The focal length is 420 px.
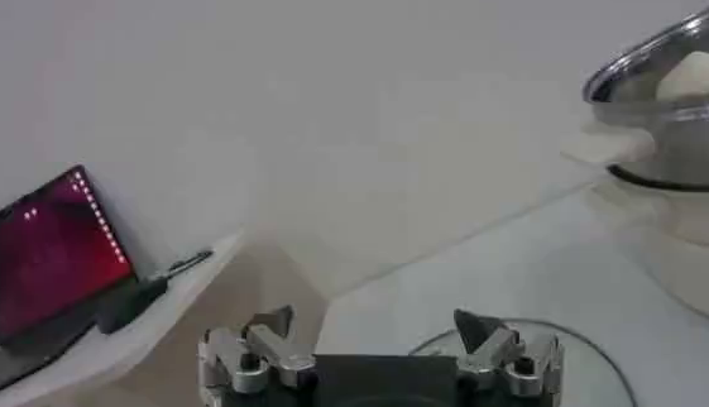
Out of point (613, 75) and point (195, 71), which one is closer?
point (613, 75)

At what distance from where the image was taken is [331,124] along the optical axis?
28.10 inches

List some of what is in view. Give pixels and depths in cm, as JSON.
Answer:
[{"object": "steamer", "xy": [698, 101], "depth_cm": 26.7}, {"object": "cover", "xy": [593, 386], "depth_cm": 37.2}]

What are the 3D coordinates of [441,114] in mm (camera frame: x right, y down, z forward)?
(144, -146, 690)

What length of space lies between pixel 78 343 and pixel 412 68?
0.649 m

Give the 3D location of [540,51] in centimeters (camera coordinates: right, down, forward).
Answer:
(28.6, -23.4, 64.3)

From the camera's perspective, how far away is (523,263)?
0.598 m

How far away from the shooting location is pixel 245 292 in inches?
33.14

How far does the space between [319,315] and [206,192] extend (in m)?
0.327

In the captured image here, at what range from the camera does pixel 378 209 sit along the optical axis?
75.7 centimetres

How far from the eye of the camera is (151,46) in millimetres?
698

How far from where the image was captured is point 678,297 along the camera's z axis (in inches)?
15.60

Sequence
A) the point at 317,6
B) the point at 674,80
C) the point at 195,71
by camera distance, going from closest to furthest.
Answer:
the point at 674,80 → the point at 317,6 → the point at 195,71

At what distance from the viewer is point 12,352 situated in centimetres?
72.4

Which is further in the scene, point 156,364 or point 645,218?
point 156,364

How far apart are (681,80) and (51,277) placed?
3.387ft

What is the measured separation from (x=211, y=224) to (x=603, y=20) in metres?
0.735

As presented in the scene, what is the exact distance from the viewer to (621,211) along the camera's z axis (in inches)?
14.02
